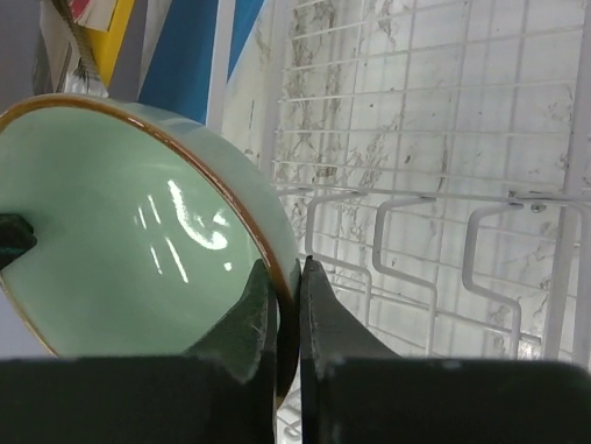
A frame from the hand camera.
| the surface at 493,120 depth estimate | 29.3 cm |
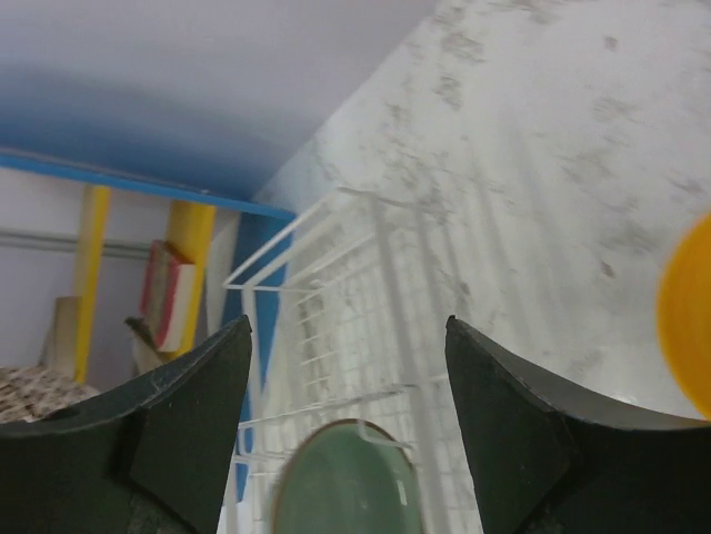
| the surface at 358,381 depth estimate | 53.1 cm |
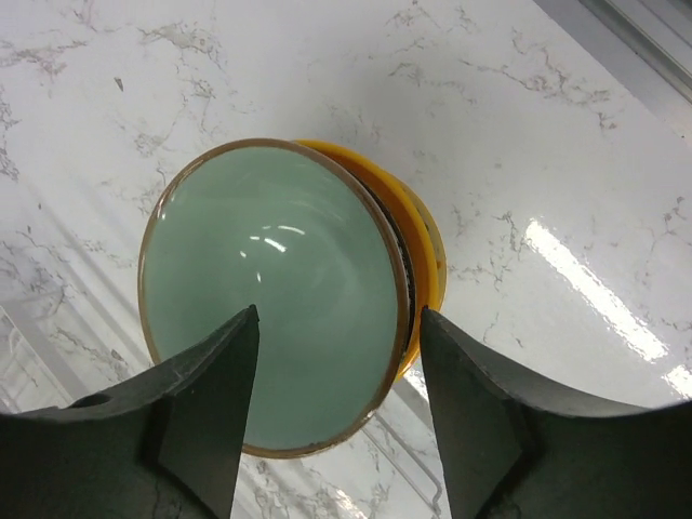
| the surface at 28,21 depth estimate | 34.7 cm |
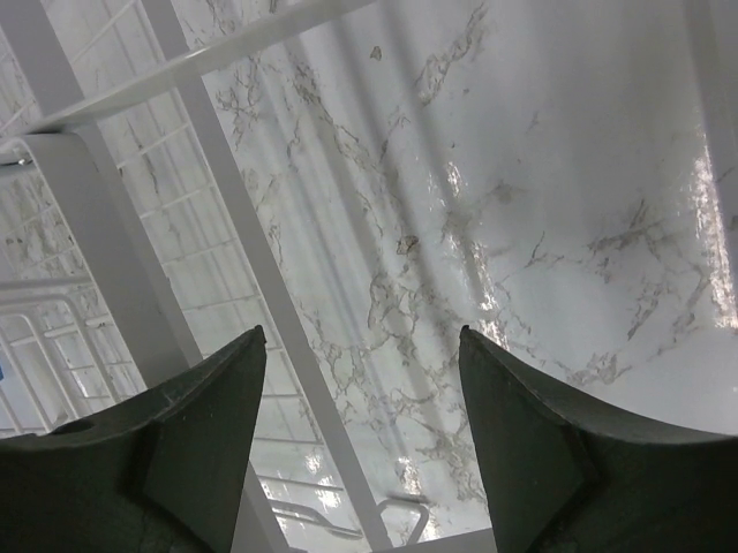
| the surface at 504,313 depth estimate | 19.7 cm |
